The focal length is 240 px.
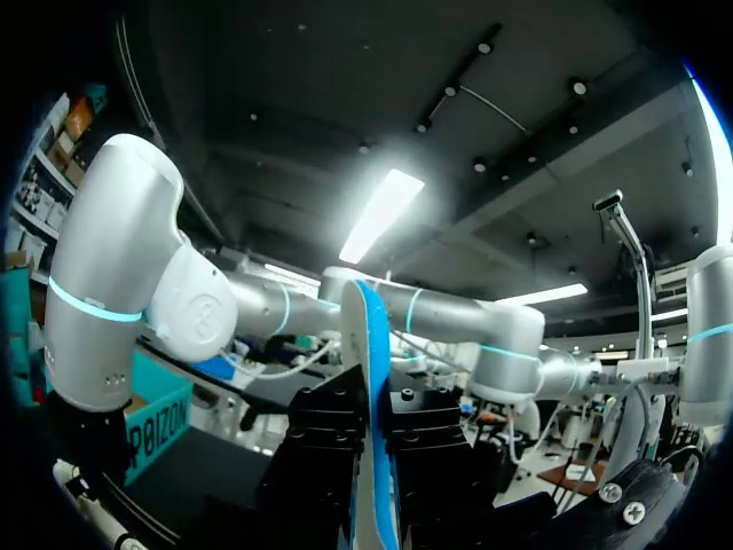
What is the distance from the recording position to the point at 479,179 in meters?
1.916

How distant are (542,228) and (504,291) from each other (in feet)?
6.161

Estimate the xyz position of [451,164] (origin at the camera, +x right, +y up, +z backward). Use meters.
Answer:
(0.685, 1.029, -1.869)

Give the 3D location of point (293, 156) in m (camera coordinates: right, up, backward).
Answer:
(-0.837, 1.314, -2.197)

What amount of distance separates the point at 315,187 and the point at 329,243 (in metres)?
1.225

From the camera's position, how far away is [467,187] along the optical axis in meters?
2.054

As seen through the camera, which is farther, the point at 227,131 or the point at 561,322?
the point at 561,322

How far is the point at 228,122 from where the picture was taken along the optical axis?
1.776 m

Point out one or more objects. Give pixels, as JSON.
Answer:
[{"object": "insole", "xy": [369, 379]}]

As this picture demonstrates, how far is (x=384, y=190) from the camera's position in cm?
183.5

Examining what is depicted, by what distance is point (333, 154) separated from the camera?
6.876ft

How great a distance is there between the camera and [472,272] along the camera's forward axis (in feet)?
11.448

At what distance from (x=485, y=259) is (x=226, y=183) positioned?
3.780 metres

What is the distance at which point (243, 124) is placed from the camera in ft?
5.960

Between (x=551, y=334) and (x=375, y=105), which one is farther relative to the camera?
(x=551, y=334)

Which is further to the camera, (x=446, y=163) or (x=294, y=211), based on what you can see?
(x=294, y=211)

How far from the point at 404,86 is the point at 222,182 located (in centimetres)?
276.0

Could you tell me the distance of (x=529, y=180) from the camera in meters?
1.399
